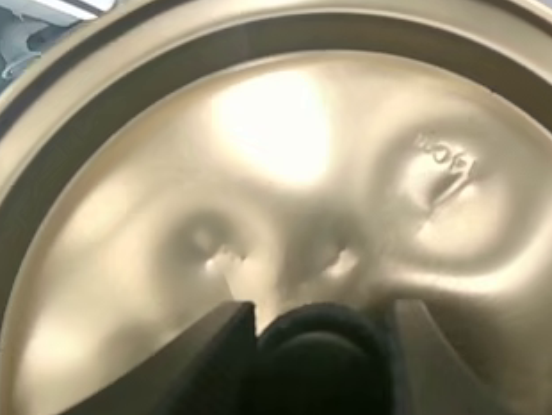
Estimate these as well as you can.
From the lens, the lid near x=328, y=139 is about 15.1 centimeters away.
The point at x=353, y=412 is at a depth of 11.7 centimeters.
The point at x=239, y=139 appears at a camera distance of 15.4 centimeters.
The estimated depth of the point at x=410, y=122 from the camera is 14.7 centimeters.
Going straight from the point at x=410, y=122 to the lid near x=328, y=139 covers 1.8 centimeters.
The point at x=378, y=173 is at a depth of 14.8 centimeters.
